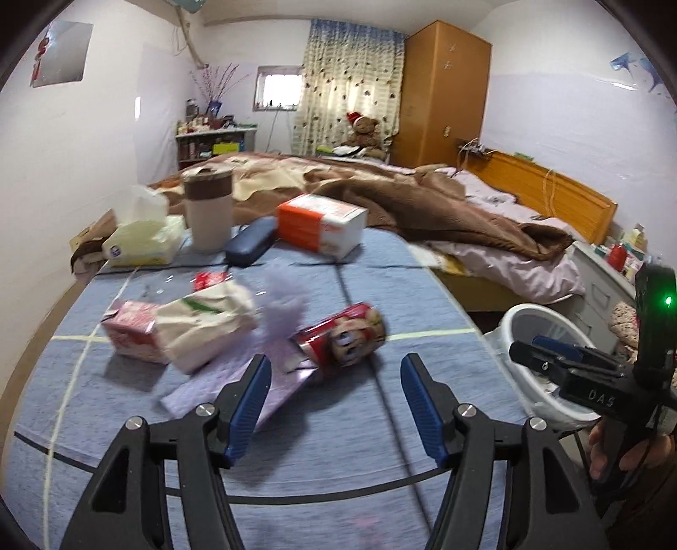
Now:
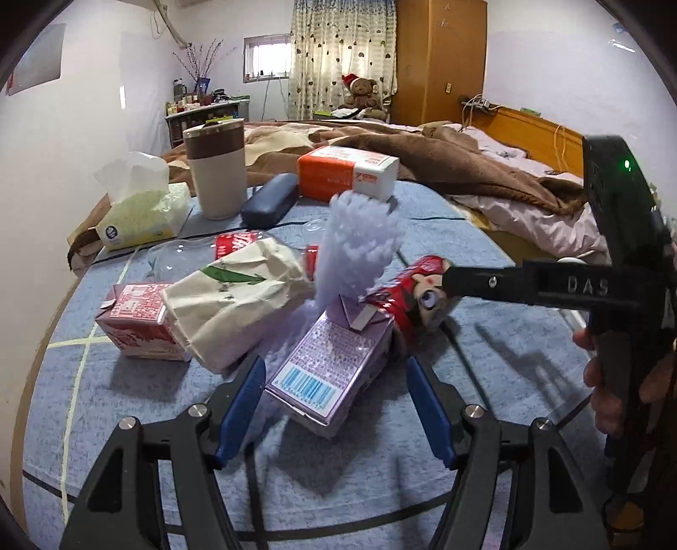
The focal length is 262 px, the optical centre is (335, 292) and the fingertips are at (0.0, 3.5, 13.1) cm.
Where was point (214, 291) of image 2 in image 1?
[188, 315]
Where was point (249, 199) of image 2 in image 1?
[233, 239]
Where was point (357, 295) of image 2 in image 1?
[287, 331]
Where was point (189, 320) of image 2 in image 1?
[168, 333]
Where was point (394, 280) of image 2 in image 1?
[323, 320]
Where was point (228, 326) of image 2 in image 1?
[194, 341]
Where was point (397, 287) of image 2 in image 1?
[322, 326]
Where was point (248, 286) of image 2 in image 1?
[211, 315]
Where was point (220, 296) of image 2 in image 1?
[191, 319]
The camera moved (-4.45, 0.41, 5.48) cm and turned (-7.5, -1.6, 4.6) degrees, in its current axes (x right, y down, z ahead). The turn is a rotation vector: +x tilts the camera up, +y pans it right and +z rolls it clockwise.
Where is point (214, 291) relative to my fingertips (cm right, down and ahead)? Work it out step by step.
Match in image 1: (188, 315)
Lens distortion: too large to triangulate
Depth by eye ≈ 13.5 cm
Right of the camera ≈ -6.8 cm
Down from the camera ≈ -0.1 cm
Offset = (right, down, depth) − fingertips = (-6.8, -0.1, 13.5) − (0.0, 3.5, 13.1) = (-6.8, -3.6, 0.4) cm
Would closing now pinch that exact spot? no
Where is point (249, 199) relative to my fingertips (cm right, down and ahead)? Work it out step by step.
Match in image 1: (233, 239)
Lens distortion: too large to triangulate
Depth by eye ≈ 31.6 cm
Right of the camera ≈ -11.2 cm
Down from the camera ≈ -12.2 cm
Offset = (right, down, depth) − fingertips = (-11.2, -12.2, 31.6) − (0.0, 3.5, 13.1) = (-11.2, -15.7, 18.5) cm
Would closing now pinch that exact spot? no
